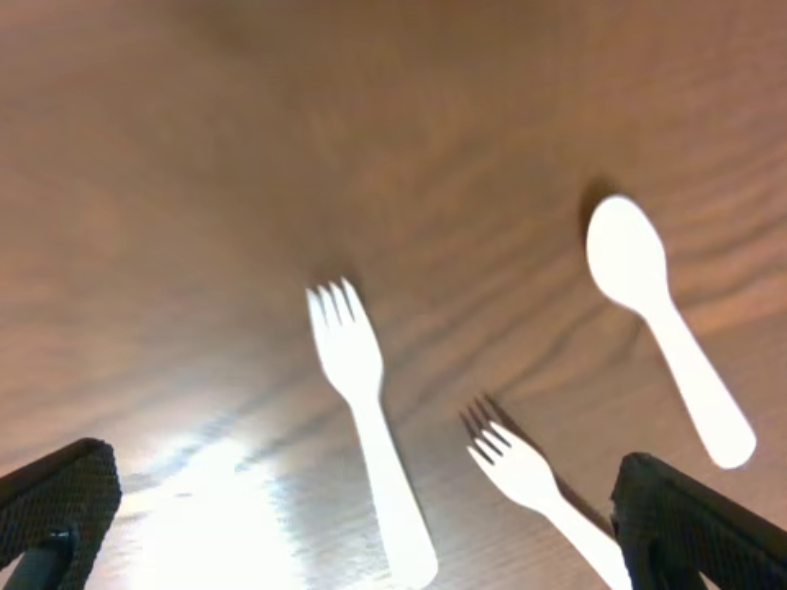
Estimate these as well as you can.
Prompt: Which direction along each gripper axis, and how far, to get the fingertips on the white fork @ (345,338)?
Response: 0.3 inches to the left, 2.0 inches down, 5.7 inches forward

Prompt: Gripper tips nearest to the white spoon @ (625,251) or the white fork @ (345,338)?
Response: white fork

